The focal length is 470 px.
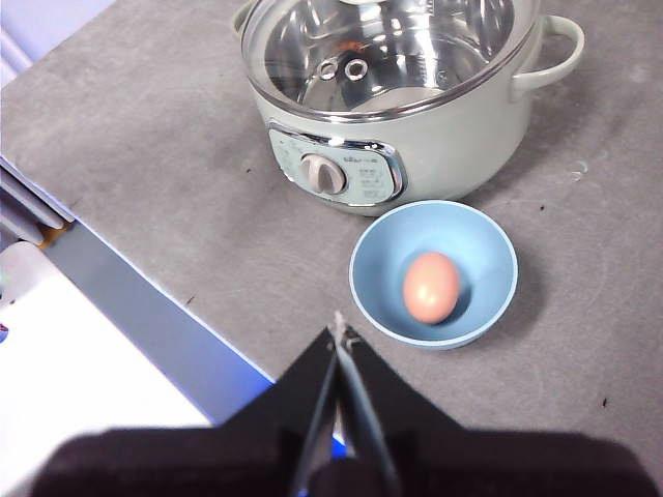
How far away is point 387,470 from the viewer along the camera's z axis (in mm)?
73

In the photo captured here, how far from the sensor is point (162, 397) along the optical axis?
404 millimetres

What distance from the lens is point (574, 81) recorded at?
477 millimetres

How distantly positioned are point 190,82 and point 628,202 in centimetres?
52.6

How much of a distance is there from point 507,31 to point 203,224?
0.33 meters

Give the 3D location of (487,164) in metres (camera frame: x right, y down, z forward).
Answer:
(0.122, -0.069, 0.386)

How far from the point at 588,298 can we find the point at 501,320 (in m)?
0.07

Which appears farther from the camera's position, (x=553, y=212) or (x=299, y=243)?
(x=299, y=243)

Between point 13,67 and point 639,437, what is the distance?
63.94 inches

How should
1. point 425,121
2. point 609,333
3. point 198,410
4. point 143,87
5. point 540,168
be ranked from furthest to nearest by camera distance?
point 143,87
point 540,168
point 198,410
point 609,333
point 425,121

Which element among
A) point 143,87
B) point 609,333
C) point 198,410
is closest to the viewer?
point 609,333

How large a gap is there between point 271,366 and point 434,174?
0.21 m

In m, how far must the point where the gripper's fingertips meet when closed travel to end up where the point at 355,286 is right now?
0.22

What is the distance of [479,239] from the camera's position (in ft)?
1.21

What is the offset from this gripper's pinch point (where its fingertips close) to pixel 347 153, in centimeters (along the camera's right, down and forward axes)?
(0.6, -9.5, 21.0)

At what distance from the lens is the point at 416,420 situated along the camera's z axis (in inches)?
3.20

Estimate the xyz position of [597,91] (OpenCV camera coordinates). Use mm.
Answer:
(254, -154, 464)

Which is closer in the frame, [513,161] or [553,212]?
[553,212]

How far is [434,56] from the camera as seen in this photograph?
1.526 ft

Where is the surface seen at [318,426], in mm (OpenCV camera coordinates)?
(-4, 35, 91)

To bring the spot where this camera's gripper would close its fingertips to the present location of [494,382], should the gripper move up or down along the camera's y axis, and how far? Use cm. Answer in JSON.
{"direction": "down", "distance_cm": 7.4}

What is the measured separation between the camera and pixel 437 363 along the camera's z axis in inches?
14.27

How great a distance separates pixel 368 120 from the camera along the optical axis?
12.76 inches

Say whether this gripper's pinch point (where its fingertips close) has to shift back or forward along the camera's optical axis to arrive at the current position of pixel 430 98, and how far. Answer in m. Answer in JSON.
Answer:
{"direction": "forward", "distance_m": 0.181}

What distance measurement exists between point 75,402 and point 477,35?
486mm

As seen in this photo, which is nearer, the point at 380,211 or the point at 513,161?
the point at 380,211

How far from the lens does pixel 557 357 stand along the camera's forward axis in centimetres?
34.5
